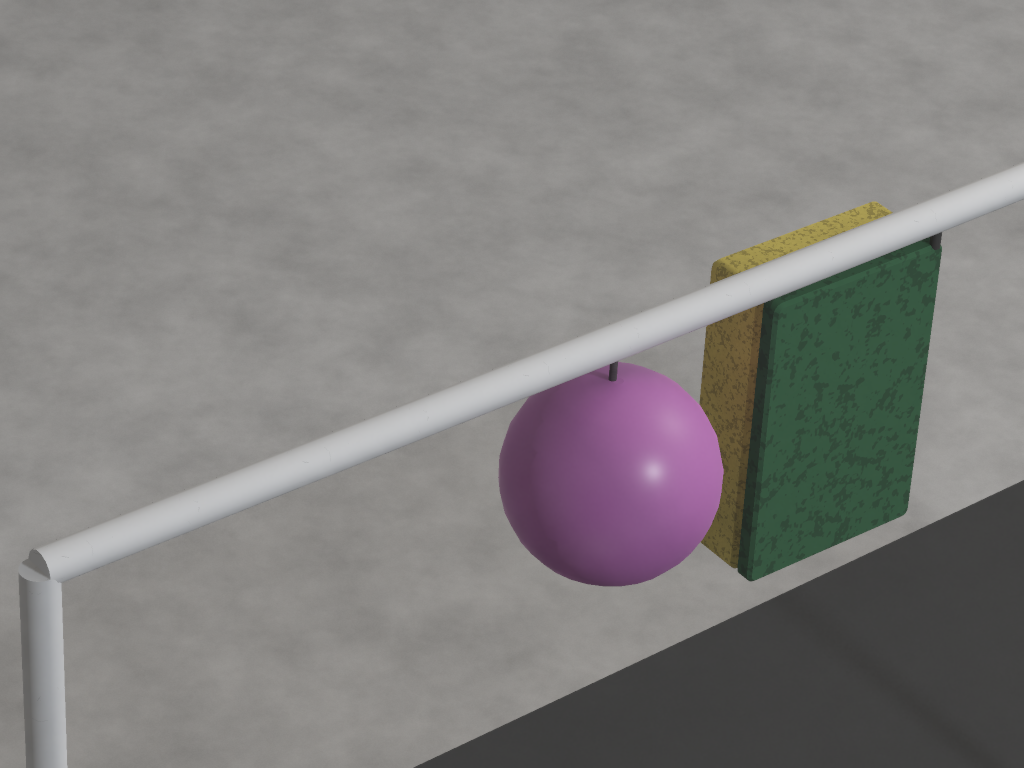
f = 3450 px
- Okay, point [986, 246] versus the sponge at [817, 400]: which one's closer to the camera?
- The sponge at [817, 400]
- Okay, the ball at [611, 476] versus point [263, 665]: which one's closer to the camera?
- The ball at [611, 476]
- Okay, point [866, 273] versus point [101, 727]: which one's closer to the camera?
- Point [866, 273]
- Okay, point [510, 504] versus point [104, 491]: which one's closer to the camera?
- Point [510, 504]
